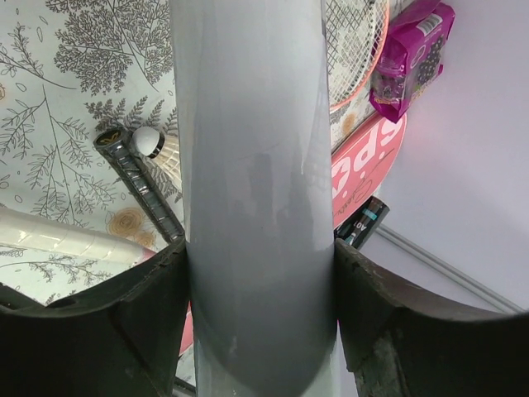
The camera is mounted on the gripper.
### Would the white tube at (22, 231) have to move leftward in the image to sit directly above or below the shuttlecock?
no

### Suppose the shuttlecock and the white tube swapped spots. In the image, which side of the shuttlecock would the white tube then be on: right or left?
right

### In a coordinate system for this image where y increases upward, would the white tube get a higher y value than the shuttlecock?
no

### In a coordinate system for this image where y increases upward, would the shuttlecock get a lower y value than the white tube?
no

